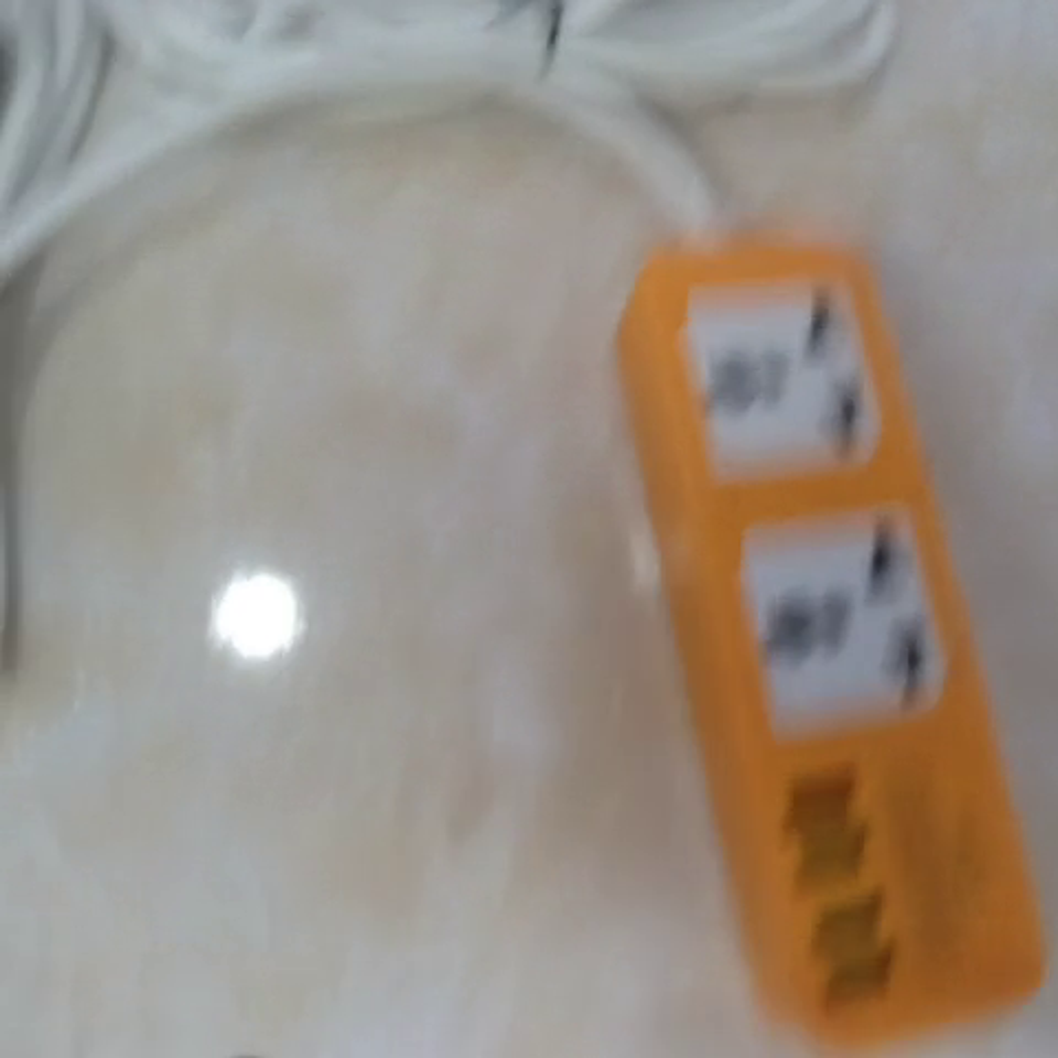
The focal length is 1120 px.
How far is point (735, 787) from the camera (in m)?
0.200
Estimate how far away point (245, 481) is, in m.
0.218
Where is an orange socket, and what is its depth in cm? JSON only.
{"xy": [869, 827], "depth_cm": 19.3}
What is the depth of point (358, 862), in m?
0.203
